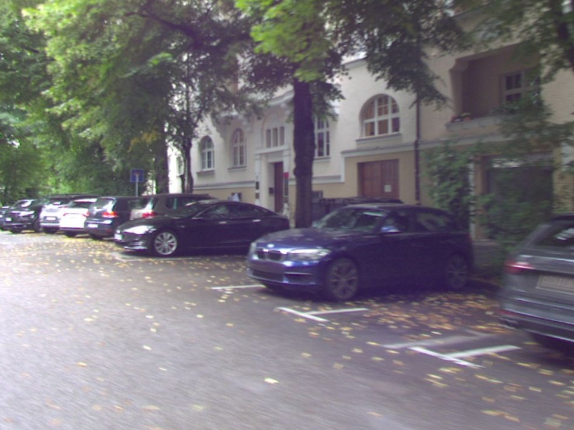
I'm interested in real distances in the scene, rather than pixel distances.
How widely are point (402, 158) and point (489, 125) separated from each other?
3797mm

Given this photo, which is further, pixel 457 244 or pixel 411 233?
pixel 457 244

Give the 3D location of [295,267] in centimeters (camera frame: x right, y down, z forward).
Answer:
(12, 70, 835)

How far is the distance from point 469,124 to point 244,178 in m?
15.5

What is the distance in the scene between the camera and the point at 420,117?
828 inches

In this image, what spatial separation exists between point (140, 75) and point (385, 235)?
21.5 feet

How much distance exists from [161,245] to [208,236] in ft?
4.19

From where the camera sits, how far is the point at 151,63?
11690 mm

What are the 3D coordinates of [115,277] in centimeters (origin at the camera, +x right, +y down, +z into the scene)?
(-308, 109, 1069)

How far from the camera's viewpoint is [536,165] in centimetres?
1067

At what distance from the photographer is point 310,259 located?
833 centimetres

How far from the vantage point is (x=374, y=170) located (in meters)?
23.5

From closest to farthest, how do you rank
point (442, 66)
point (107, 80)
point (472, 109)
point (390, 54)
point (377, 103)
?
1. point (107, 80)
2. point (390, 54)
3. point (442, 66)
4. point (472, 109)
5. point (377, 103)

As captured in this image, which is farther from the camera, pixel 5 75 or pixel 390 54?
pixel 5 75

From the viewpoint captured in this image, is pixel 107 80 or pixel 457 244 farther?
pixel 107 80

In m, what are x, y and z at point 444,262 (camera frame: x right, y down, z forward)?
(2.59, 0.75, 9.90)

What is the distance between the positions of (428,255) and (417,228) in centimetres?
117

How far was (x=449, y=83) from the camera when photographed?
20.0m

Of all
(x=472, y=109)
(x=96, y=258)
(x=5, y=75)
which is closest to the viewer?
(x=96, y=258)

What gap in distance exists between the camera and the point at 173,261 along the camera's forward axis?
46.0ft

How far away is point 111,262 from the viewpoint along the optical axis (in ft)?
43.3

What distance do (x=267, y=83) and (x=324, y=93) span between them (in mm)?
1935

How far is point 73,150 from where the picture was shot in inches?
1228
